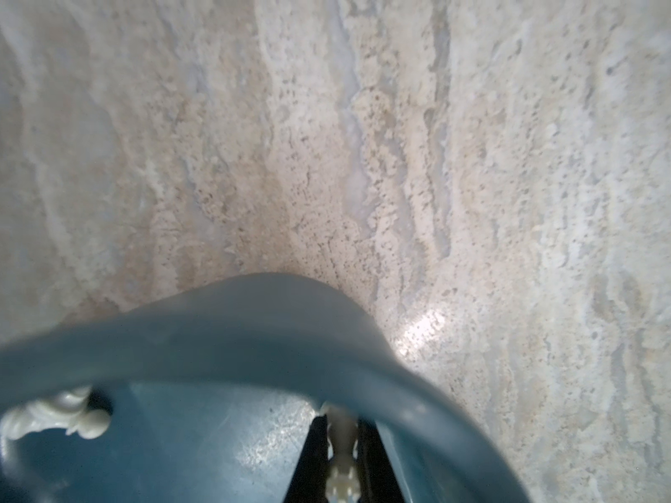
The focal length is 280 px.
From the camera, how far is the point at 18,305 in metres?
0.094

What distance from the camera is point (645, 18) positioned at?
0.283 ft

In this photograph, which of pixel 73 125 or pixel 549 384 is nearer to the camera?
pixel 73 125

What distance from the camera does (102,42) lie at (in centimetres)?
8.2

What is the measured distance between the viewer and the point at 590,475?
0.117m

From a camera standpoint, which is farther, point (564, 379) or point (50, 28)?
point (564, 379)

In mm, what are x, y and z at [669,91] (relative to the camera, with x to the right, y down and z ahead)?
(106, -47, 90)

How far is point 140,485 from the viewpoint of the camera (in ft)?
0.355

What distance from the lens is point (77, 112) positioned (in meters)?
0.085

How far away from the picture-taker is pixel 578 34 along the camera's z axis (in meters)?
0.086

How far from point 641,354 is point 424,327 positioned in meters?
0.090

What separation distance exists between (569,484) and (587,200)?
0.387 ft

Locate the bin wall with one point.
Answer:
[217, 335]

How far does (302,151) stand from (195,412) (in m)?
0.096

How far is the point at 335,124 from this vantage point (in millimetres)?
88

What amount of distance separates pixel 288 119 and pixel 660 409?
0.183m

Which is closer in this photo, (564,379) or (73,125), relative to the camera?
(73,125)

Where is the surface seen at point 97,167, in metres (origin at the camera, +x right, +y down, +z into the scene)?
(-0.070, -0.023, 0.088)
